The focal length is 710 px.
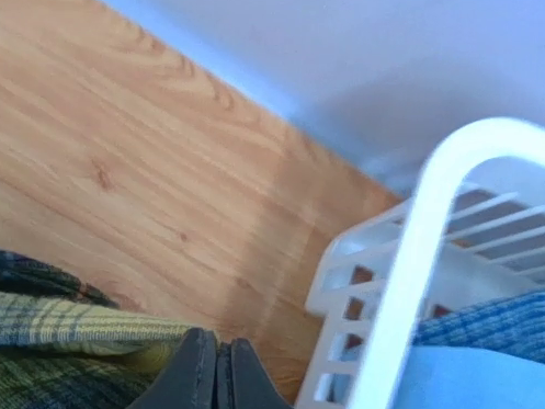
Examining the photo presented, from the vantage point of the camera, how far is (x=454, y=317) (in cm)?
31.3

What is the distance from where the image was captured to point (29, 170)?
380 mm

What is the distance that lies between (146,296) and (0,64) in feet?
0.494

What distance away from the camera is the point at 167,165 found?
0.414 metres

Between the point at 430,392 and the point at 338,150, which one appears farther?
the point at 338,150

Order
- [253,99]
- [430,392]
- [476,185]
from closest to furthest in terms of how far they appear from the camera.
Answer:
[430,392], [476,185], [253,99]

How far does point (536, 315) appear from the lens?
32.8cm

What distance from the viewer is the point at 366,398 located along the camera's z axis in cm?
28.0

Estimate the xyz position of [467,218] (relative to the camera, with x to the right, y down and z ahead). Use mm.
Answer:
(110, 9, 413)

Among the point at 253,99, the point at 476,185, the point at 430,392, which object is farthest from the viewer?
the point at 253,99

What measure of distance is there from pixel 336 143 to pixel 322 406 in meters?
0.185

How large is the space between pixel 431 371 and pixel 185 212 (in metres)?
0.175

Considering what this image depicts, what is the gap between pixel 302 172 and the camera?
1.478ft

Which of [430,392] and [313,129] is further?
[313,129]

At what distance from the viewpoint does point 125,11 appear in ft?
1.370

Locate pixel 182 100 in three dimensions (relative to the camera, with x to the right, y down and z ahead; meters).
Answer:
(-0.054, -0.061, 0.426)

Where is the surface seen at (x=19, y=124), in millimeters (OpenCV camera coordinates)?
(-139, -44, 383)

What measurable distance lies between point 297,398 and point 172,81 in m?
0.202

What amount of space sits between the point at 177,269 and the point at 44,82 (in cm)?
12.8

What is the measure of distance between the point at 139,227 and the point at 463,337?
0.187 meters

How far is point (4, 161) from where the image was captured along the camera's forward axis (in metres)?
0.375

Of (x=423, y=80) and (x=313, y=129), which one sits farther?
(x=313, y=129)

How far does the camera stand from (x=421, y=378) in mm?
304
